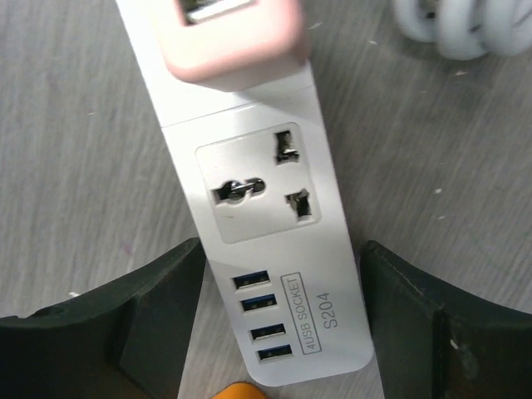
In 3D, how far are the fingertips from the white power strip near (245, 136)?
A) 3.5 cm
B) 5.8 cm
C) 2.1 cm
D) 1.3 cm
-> B)
